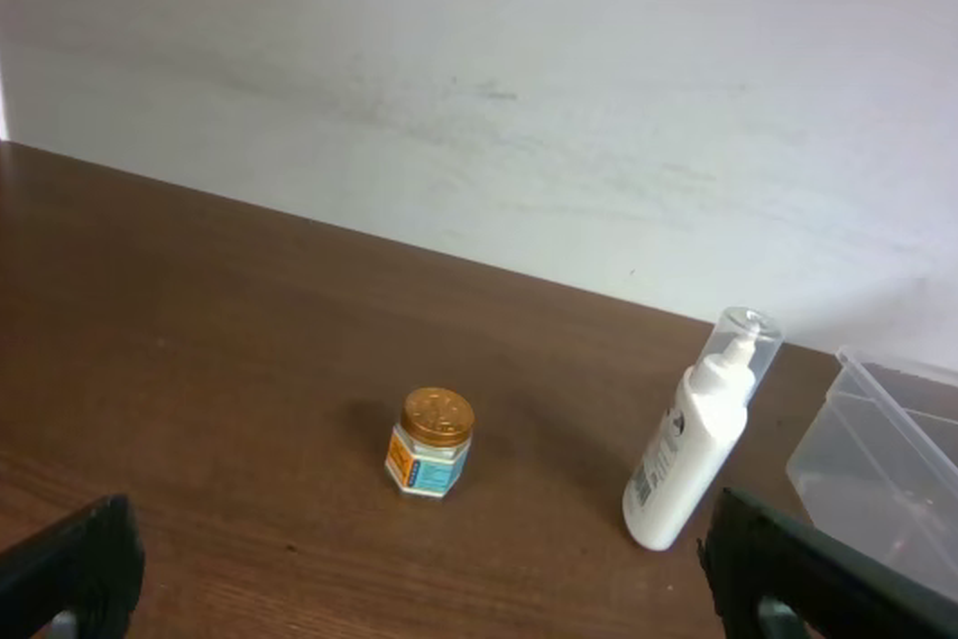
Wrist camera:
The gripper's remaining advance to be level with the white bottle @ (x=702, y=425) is one hundred fifty-eight millimetres.
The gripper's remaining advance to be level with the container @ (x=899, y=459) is one hundred seventy-three millimetres.
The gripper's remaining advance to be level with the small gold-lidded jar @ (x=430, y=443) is one hundred seventy-two millimetres.
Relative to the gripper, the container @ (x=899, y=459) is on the right.
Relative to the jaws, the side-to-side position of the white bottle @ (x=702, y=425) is one hundred thirty-one millimetres right.
